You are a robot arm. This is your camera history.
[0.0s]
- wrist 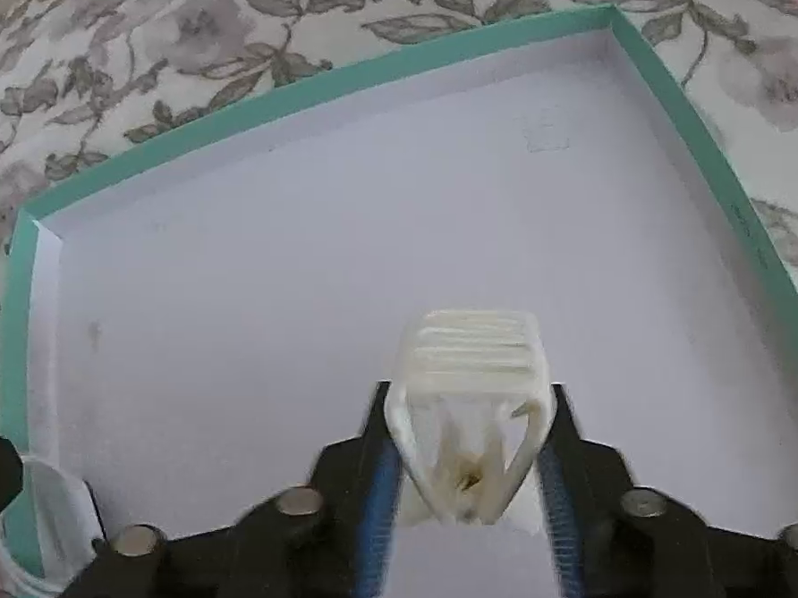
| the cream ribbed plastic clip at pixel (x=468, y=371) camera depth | 10 cm |
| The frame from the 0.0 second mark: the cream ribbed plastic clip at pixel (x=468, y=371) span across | 3 cm |
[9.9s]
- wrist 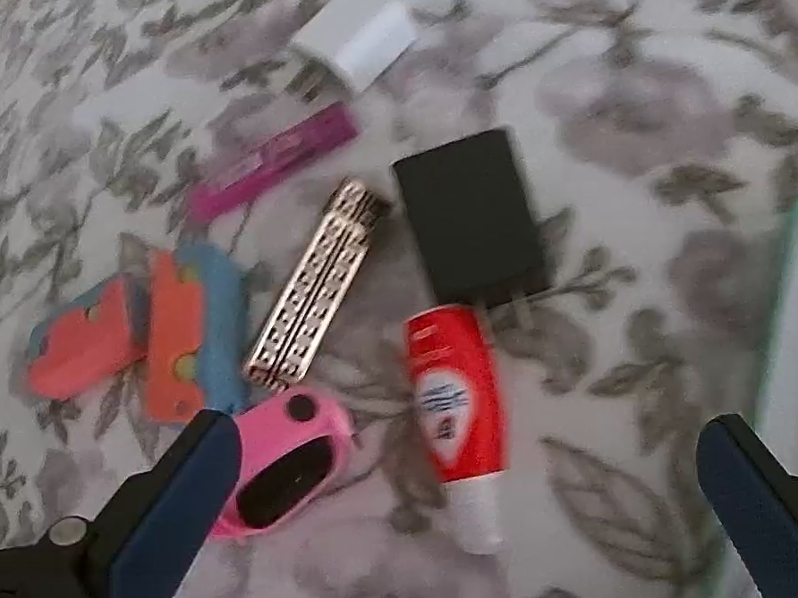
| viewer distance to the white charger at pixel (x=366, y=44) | 22 cm |
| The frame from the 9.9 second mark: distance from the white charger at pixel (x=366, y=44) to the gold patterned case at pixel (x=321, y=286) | 11 cm |
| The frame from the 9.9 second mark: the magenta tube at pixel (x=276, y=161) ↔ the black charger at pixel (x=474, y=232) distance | 10 cm |
